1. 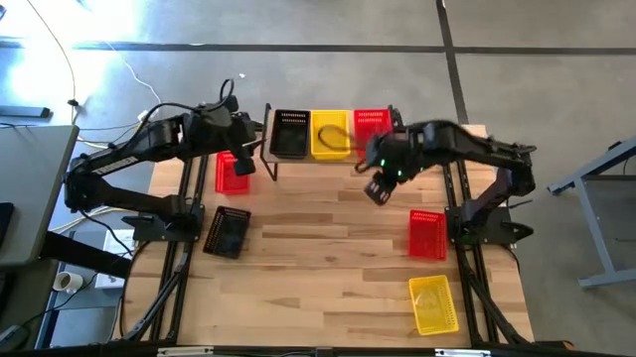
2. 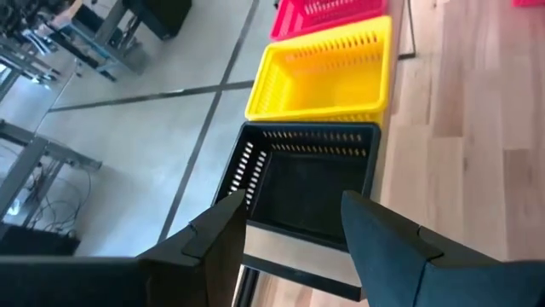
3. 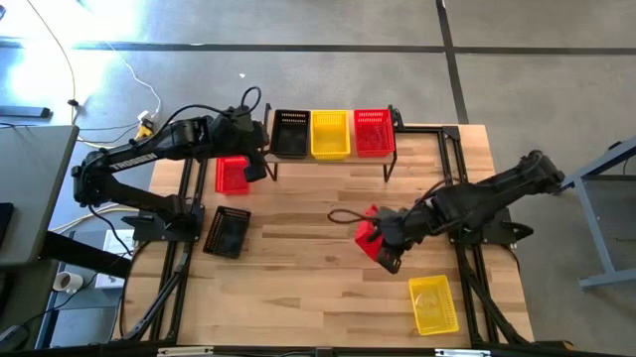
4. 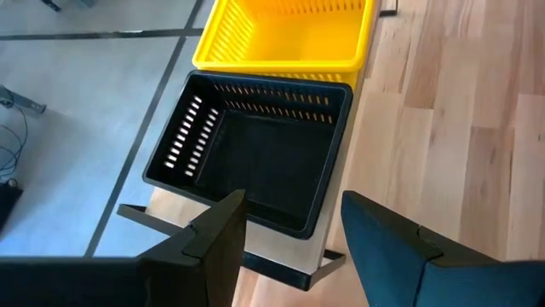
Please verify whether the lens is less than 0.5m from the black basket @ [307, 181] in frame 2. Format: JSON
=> {"value": true}
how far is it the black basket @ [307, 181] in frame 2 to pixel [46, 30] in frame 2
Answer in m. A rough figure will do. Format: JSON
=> {"value_m": 3.4}
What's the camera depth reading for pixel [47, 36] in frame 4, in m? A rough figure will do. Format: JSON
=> {"value_m": 2.8}
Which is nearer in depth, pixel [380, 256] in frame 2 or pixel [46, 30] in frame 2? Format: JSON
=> {"value": "pixel [380, 256] in frame 2"}
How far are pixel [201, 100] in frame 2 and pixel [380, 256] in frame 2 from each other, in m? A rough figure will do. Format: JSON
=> {"value_m": 2.3}
